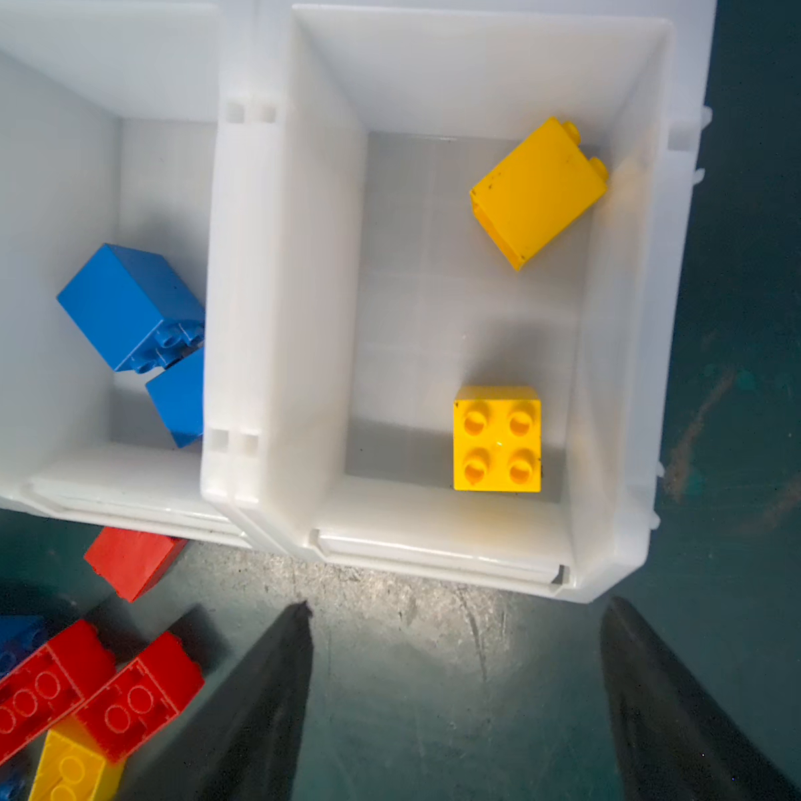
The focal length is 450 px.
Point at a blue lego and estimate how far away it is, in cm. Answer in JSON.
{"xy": [129, 302], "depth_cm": 18.2}
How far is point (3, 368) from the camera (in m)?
0.171
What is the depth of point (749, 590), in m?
0.197
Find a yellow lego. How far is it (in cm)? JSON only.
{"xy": [539, 190], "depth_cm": 16.2}
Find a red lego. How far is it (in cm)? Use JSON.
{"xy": [63, 674], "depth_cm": 22.2}
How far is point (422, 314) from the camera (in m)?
0.201
